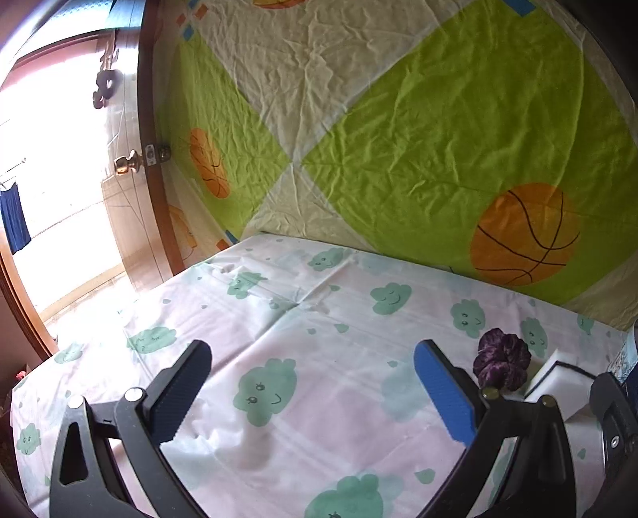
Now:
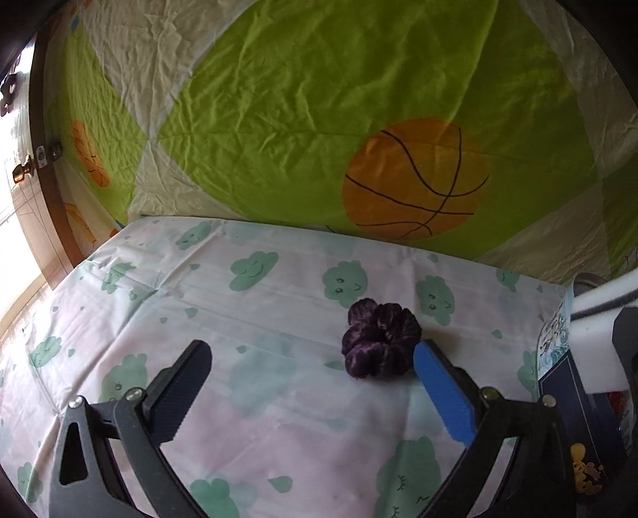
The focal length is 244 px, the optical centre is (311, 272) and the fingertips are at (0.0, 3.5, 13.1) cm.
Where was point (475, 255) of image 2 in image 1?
[562, 302]
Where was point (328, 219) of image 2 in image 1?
[453, 262]
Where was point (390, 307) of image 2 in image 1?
[512, 336]
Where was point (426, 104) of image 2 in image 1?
[541, 172]
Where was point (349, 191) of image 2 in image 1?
[477, 239]
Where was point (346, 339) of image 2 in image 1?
[479, 359]
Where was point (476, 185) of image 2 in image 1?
[570, 240]
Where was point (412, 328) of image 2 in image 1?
[526, 353]
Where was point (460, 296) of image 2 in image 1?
[551, 336]
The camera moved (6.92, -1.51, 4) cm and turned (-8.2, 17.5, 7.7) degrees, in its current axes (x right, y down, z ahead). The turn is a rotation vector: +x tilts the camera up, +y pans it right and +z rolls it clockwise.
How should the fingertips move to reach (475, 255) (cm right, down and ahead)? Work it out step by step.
In image 1: (562, 302)
Lens distortion: too large to triangulate
Depth ≈ 26.1 cm
Right of the camera ≈ 20.8 cm
Down from the camera ≈ -2.1 cm
Offset = (right, down, depth) - fingertips = (20.8, -2.1, 26.1) - (0.0, 3.5, 13.1) = (20.8, -5.6, 13.0) cm
Is that point where the fingertips would close? no
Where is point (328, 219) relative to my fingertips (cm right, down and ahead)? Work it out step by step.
In image 1: (453, 262)
Lens distortion: too large to triangulate
Depth ≈ 27.5 cm
Right of the camera = (x - centre x) · depth / focal length = (328 - 311) · 27.5 / 244 = 1.9 cm
Down from the camera = (y - centre y) · depth / focal length = (219 - 272) · 27.5 / 244 = -6.0 cm
Offset = (right, down, depth) - fingertips = (1.9, -6.0, 27.5) - (0.0, 3.5, 13.1) = (1.9, -9.5, 14.4) cm
Is that point where the fingertips would close? no
